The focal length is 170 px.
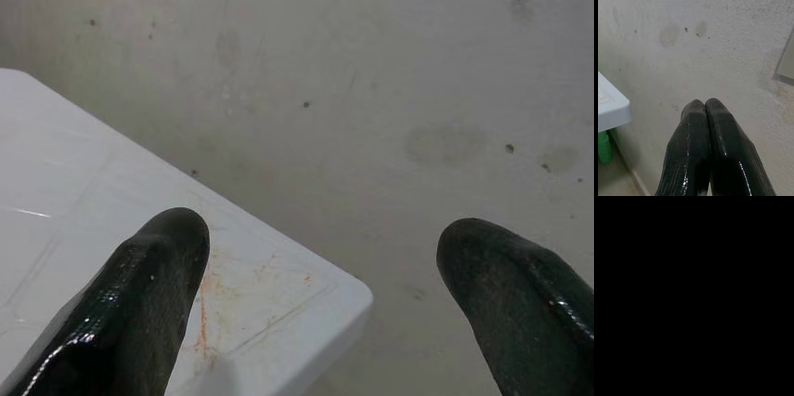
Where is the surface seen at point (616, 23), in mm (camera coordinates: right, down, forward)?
(-295, -274, 594)

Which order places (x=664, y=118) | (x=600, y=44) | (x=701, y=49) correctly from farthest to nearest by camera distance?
1. (x=600, y=44)
2. (x=664, y=118)
3. (x=701, y=49)

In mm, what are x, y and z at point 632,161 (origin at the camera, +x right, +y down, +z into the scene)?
(-337, 337, 867)

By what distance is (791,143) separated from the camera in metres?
0.22

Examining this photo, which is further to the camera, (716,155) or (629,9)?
(629,9)

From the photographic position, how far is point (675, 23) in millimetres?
332

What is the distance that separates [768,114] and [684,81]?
184mm

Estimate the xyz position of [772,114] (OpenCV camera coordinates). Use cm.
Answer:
(10.2, 2.2, 22.5)

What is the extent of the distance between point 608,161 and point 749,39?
1.07 m

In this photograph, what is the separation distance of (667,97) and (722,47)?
0.22 metres

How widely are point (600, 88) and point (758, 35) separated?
0.38m

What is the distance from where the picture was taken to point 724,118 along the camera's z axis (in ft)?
0.24

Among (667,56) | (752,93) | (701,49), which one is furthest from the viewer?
(667,56)

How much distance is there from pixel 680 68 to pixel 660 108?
0.17 m

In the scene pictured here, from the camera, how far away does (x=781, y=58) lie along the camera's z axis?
0.656 ft

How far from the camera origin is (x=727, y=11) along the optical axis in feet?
0.78

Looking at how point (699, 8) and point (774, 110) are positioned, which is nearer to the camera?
point (774, 110)

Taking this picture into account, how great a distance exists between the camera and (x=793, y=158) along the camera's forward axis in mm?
220

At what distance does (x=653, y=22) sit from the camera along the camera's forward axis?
0.39 metres

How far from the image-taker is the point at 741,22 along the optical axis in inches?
8.90

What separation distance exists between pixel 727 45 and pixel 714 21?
0.155 feet

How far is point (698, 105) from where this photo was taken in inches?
3.43

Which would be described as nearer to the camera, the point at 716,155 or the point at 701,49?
the point at 716,155
